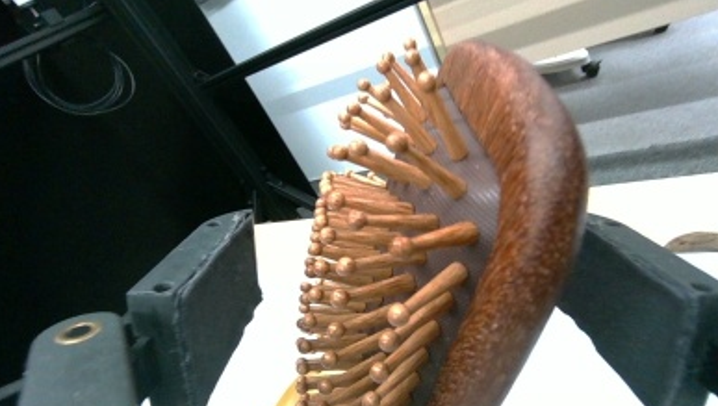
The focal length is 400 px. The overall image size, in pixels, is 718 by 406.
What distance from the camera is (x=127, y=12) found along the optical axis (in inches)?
46.24

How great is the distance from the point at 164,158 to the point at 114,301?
0.48 meters

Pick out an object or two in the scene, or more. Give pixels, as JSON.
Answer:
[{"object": "hairbrush", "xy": [479, 245]}]

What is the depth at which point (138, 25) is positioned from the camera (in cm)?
119.5

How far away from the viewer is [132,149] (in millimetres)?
1291

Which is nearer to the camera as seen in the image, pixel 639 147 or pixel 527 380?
pixel 527 380

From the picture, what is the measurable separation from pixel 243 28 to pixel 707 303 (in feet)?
5.18

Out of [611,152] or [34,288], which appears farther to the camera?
[611,152]

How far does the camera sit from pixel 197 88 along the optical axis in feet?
4.35

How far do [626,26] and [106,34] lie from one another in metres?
1.48

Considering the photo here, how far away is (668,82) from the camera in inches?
52.16

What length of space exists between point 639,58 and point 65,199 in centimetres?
201.7

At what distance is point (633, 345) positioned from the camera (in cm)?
7.3

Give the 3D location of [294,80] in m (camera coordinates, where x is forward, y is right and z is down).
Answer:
(1.514, -0.240, -0.457)

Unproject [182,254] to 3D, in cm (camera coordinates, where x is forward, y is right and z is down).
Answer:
(8.3, -3.6, 1.1)

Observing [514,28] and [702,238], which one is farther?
[514,28]

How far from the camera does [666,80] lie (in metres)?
1.34

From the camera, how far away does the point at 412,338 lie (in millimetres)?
64
